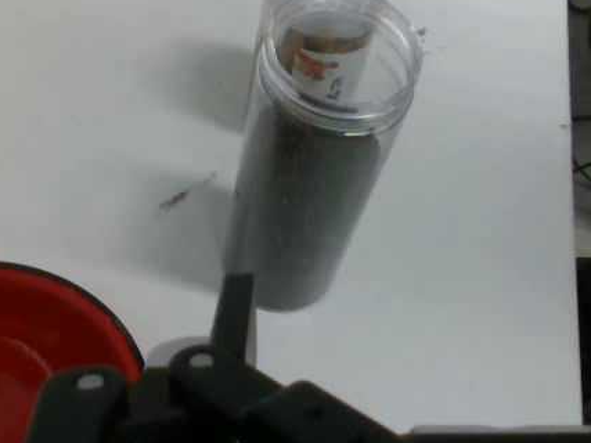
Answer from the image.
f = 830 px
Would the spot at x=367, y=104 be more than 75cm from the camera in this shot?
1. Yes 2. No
2.

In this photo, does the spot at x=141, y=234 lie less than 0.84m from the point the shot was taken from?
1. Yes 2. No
1.

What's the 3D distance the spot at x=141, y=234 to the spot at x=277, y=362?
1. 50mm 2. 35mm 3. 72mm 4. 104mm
4.

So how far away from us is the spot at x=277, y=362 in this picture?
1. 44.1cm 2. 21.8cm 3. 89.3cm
1.

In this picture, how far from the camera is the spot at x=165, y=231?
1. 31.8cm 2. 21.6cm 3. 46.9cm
3.

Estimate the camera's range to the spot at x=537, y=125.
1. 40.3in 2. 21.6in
2.

